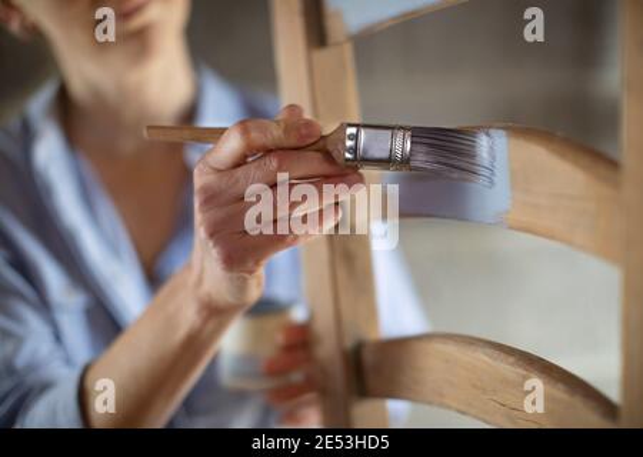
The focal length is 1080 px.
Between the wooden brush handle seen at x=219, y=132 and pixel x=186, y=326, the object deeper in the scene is pixel x=186, y=326.
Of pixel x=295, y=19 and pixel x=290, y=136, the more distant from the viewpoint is pixel x=295, y=19.
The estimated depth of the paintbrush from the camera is 61.4 centimetres.
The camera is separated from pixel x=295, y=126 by 63.7 centimetres.
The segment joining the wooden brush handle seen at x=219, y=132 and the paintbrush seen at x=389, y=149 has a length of 10.7 centimetres.
